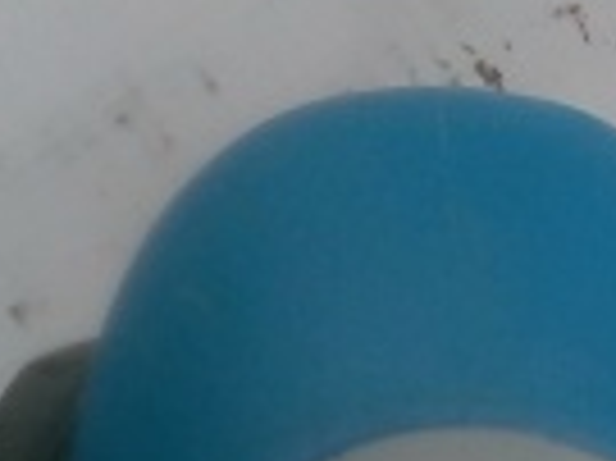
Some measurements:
(1) Is the spot at pixel [79, 29] or is the spot at pixel [303, 285] the farther one from the camera?
Solution: The spot at pixel [79, 29]
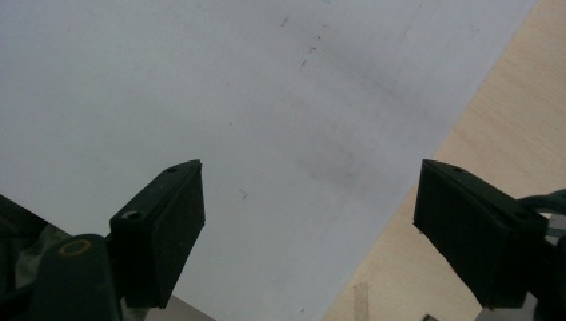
(2) Is the spot at pixel [234, 42] or is the spot at pixel [115, 240] the farther one from the camera?
Solution: The spot at pixel [234, 42]
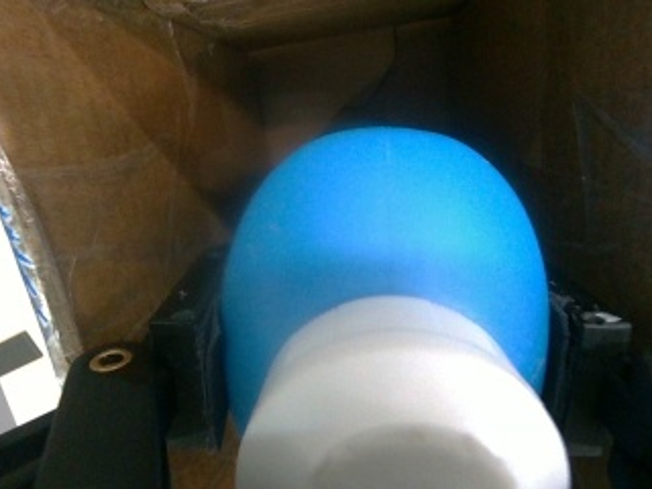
(3) Is the spot at pixel [371, 94] or is the spot at pixel [638, 235] the farther one from the camera?
Solution: The spot at pixel [371, 94]
